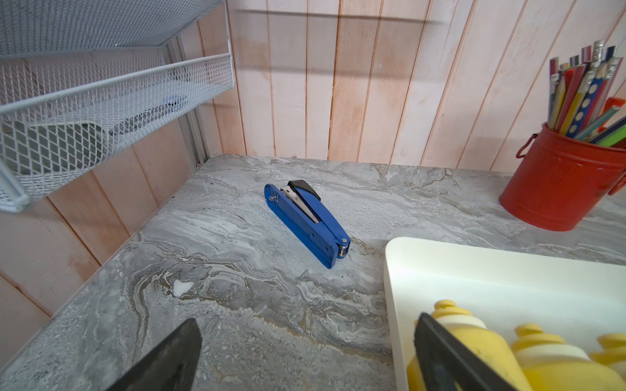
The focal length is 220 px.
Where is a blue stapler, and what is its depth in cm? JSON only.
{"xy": [306, 223], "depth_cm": 26.4}
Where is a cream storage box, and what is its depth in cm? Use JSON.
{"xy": [474, 270], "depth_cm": 23.4}
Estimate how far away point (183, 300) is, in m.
0.22
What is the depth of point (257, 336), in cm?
19.8
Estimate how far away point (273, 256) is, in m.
0.27
